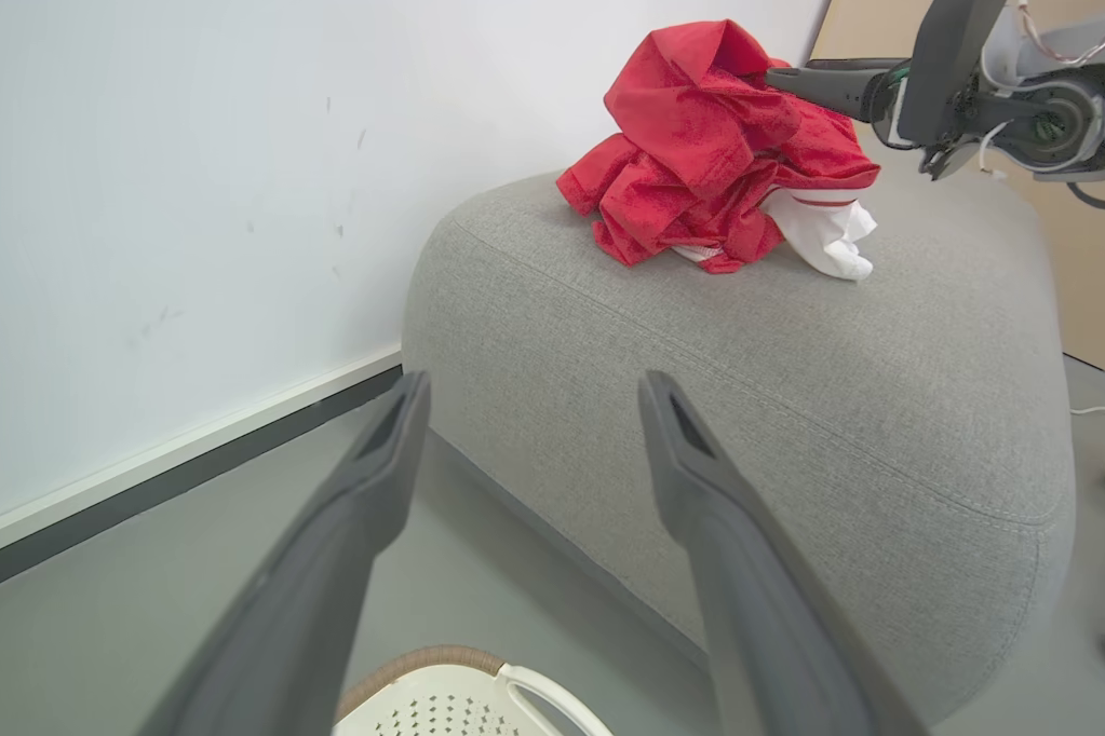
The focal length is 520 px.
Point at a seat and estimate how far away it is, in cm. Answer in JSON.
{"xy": [811, 390], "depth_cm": 33.8}
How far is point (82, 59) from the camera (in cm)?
33.2
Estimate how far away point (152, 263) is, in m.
0.43
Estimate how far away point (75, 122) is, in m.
0.34
